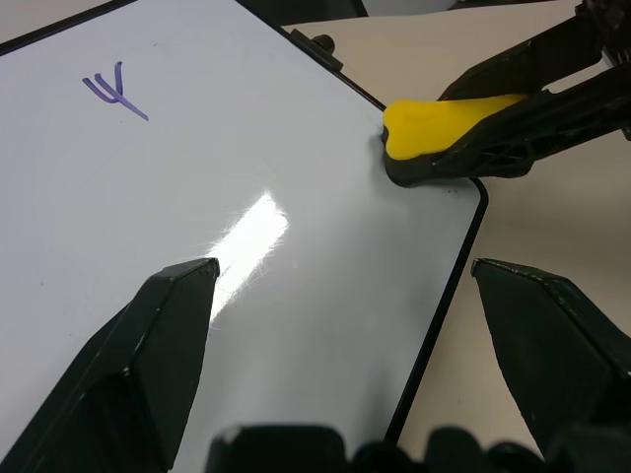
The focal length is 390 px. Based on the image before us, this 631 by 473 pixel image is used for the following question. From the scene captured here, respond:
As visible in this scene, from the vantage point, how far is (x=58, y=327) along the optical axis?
11.0 cm

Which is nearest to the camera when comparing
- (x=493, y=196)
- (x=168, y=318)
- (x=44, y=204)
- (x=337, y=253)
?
(x=168, y=318)

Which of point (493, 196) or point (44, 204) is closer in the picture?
point (44, 204)

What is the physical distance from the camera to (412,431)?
136mm

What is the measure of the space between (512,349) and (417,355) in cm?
6.7

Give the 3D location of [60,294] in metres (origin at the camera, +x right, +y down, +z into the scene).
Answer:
(-0.076, 0.017, 0.114)

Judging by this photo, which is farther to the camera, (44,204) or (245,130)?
(245,130)

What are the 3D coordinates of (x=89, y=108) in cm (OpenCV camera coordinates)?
(-8.8, -5.0, 14.8)

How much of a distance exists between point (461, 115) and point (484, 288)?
103 millimetres

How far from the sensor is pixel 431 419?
14.0cm

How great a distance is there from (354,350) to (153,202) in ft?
0.294

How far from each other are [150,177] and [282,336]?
0.075m

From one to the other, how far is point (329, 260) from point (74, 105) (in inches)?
4.49

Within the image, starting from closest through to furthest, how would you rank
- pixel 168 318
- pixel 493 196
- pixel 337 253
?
pixel 168 318
pixel 337 253
pixel 493 196

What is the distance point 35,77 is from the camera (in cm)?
14.6

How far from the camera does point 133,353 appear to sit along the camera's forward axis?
0.198 ft

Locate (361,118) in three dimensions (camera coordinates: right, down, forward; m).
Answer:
(0.023, -0.062, 0.201)

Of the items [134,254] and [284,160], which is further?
[284,160]

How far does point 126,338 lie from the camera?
6.3 cm

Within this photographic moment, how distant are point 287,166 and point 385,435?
0.111 metres

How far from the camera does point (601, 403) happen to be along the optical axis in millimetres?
61

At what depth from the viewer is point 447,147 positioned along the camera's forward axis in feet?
0.554

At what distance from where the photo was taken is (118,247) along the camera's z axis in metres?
0.126
